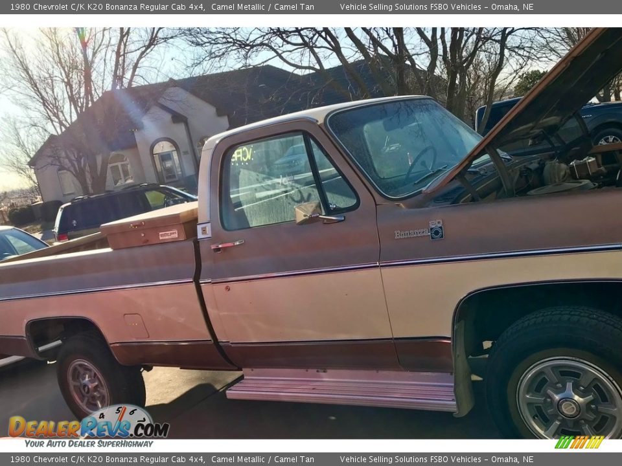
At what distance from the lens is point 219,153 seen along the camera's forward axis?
13.0ft

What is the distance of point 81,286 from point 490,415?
125 inches

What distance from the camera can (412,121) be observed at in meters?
4.06

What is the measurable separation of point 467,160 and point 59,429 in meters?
3.81

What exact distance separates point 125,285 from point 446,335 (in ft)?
7.96

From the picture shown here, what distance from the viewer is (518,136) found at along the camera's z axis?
3562 mm

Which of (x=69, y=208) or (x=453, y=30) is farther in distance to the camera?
(x=69, y=208)

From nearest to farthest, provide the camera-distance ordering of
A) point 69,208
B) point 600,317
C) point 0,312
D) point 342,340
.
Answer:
point 600,317 < point 342,340 < point 0,312 < point 69,208

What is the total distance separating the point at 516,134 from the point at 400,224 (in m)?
0.98

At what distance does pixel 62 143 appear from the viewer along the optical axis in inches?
936

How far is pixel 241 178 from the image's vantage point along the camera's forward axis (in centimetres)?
395

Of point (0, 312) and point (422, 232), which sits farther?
point (0, 312)

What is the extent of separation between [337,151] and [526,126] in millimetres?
1177

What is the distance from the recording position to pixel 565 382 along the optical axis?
2881 millimetres

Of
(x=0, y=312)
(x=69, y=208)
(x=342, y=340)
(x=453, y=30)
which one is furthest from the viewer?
(x=69, y=208)

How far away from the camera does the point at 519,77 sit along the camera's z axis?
10.5 meters

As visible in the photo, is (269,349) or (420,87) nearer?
(269,349)

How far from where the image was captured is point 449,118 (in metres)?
4.43

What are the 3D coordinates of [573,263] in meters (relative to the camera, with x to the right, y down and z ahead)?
(1.30, 0.15, 2.76)

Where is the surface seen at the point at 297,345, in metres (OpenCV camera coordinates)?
(-0.09, 0.75, 3.71)

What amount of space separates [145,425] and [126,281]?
115cm

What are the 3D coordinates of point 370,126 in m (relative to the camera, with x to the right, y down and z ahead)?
(0.41, -0.73, 3.82)

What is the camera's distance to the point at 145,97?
82.4ft
